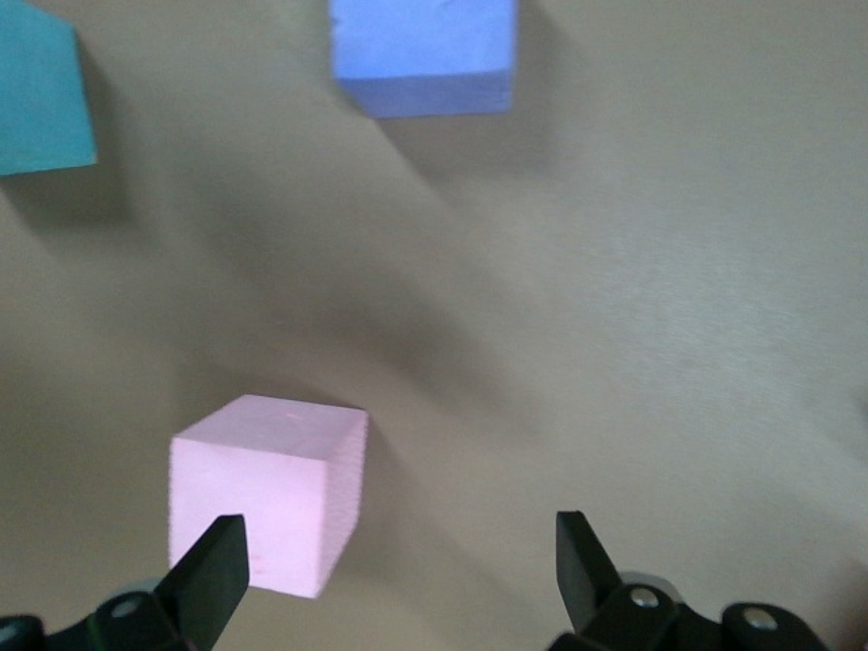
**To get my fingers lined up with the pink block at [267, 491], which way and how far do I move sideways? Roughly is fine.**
Left by 5 cm

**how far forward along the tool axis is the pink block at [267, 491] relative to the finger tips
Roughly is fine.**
Around 4 cm

